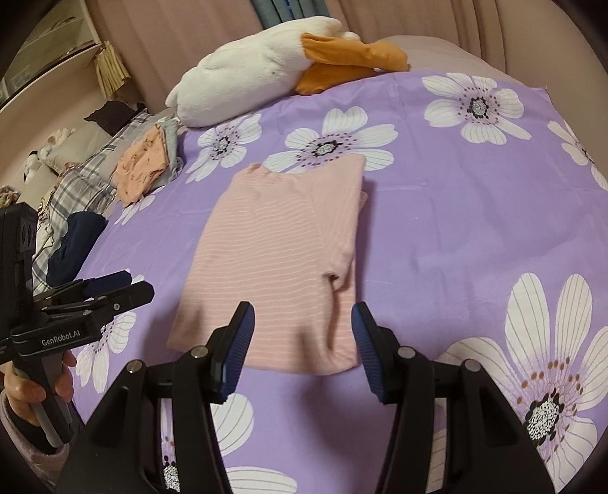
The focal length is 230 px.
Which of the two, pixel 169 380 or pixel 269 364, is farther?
pixel 269 364

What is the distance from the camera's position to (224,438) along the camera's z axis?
0.146 m

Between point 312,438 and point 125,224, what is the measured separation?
2.273 feet

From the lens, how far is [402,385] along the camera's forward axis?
0.063m

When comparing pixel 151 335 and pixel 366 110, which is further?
pixel 366 110

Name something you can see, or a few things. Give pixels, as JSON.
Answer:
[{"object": "dark blue cloth", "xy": [76, 243]}]

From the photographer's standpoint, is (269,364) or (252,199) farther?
(252,199)

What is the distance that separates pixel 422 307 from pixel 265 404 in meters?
0.154

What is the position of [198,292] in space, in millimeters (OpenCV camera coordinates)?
(-113, 46, 227)

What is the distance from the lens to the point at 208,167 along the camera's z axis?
509 millimetres

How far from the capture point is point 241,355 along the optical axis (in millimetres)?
91

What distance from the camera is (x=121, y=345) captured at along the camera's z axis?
0.249 metres

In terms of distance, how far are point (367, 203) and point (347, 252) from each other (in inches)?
4.34

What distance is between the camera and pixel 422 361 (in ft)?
0.227

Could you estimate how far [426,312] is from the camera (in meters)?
0.168

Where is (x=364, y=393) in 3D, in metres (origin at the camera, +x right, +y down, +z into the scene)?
(0.045, 0.107, 0.145)

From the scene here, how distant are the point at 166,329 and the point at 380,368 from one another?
271 mm

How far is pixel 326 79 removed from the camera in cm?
41.8
